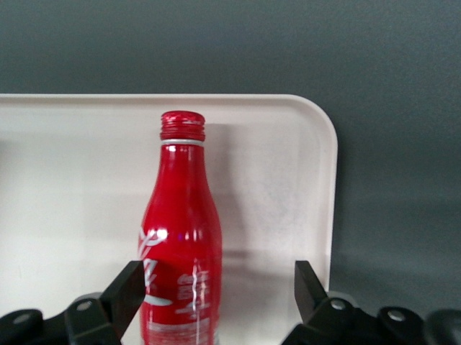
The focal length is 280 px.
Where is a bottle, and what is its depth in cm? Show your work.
Location: (180, 248)
Edge pixels: (142, 227), (220, 227)
Apparent span = 220 - 142 = 78 px
Real span ≈ 4.7 cm
Distance = focal length · real span / apparent span = 280 · 4.7 / 78 = 16.9 cm
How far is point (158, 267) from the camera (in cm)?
15.6
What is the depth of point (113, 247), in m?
0.223
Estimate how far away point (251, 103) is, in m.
0.204
